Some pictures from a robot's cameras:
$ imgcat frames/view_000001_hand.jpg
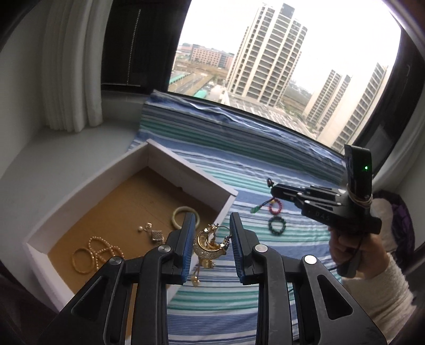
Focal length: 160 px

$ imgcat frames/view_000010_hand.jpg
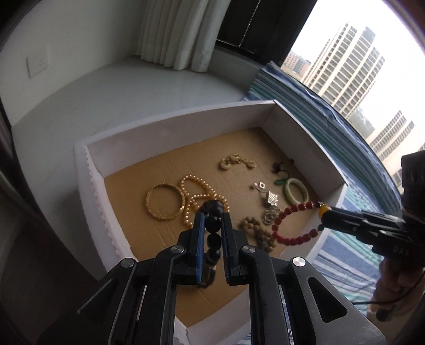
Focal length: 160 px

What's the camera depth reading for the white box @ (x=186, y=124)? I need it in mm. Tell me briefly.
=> Maybe 286 mm.
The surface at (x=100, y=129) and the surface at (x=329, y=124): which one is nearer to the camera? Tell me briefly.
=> Looks like the surface at (x=100, y=129).
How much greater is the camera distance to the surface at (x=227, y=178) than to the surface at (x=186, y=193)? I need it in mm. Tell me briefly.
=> 45 mm.
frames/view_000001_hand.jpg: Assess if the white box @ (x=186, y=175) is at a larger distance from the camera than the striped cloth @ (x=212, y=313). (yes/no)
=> Yes
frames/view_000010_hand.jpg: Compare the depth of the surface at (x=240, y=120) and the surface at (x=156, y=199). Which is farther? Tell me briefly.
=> The farther one is the surface at (x=240, y=120).
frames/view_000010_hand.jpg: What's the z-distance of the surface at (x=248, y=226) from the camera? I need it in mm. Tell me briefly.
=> Approximately 275 mm.
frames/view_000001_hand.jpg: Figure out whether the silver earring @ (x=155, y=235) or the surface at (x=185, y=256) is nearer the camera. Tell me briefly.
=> Pretty sure it's the surface at (x=185, y=256).
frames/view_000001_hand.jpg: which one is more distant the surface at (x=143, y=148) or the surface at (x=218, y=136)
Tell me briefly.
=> The surface at (x=218, y=136) sits farther back.
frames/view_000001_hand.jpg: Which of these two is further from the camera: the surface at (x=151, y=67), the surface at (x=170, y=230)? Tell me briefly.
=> The surface at (x=151, y=67) is farther.
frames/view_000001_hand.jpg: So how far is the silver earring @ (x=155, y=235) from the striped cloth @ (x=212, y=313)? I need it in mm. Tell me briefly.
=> It's about 235 mm.
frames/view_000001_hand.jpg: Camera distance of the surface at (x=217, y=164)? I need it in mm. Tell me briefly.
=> Somewhere near 636 mm.
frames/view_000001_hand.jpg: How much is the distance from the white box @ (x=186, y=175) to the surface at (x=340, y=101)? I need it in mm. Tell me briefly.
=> Close to 968 mm.
